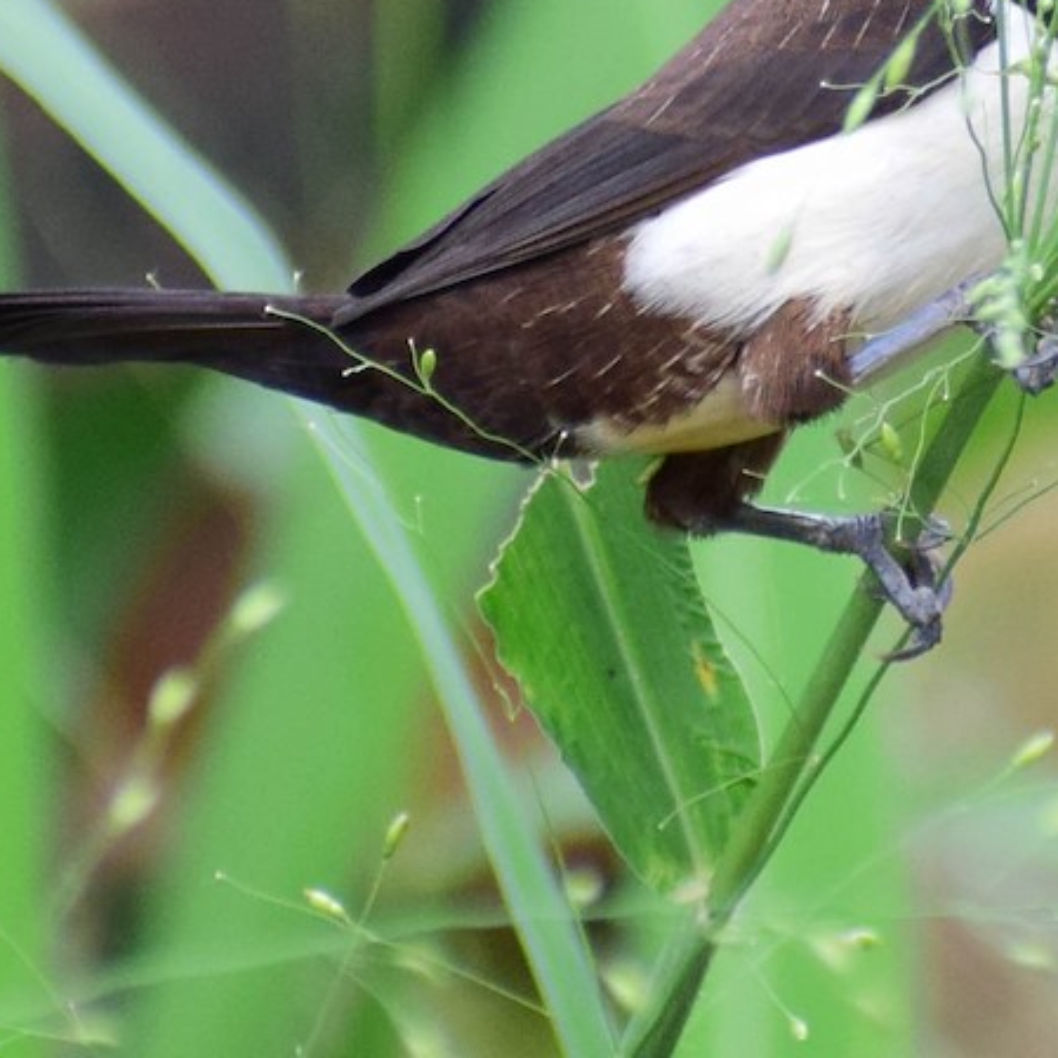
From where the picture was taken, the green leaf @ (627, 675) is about 0.311 meters away.
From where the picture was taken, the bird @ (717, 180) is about 0.347 meters away.
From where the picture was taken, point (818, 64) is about 0.353 meters away.
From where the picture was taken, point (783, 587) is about 0.359 meters away.
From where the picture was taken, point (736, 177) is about 0.346 meters away.
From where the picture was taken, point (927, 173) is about 0.340 meters away.
